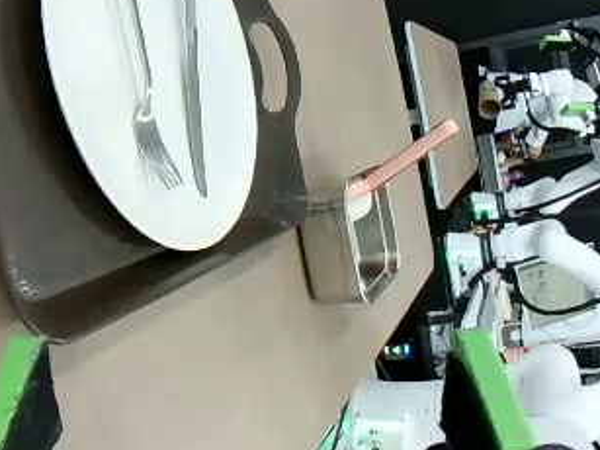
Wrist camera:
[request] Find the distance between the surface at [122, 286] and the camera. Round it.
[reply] 39 centimetres from the camera.
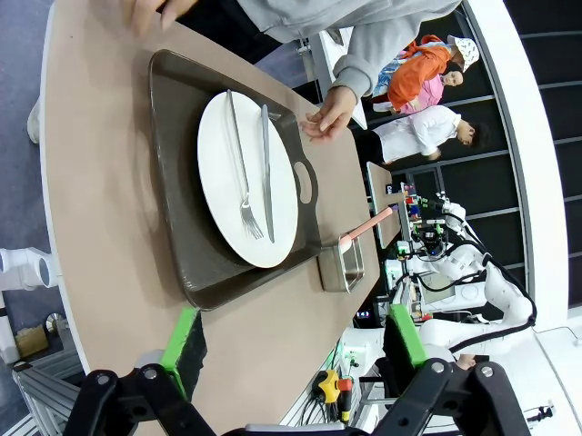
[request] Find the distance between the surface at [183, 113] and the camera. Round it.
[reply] 37 centimetres from the camera.
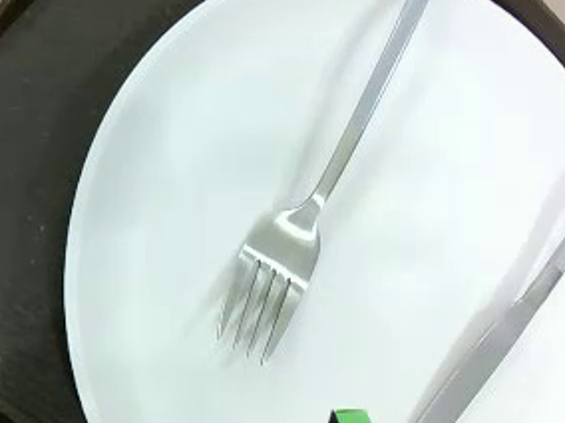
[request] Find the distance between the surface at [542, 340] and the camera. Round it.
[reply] 30 centimetres from the camera.
